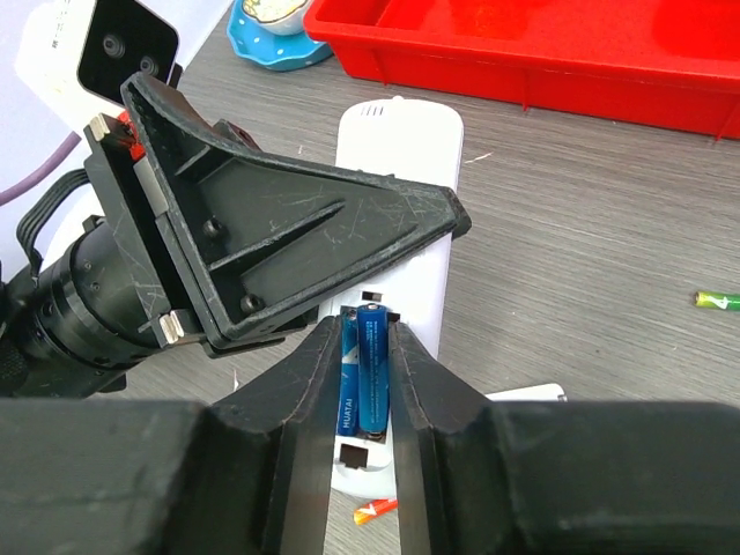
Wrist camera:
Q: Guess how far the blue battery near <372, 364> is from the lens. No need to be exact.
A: 14 cm.
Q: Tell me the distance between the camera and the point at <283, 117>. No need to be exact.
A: 49 cm.
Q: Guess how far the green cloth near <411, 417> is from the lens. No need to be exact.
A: The camera can't see the green cloth from here.
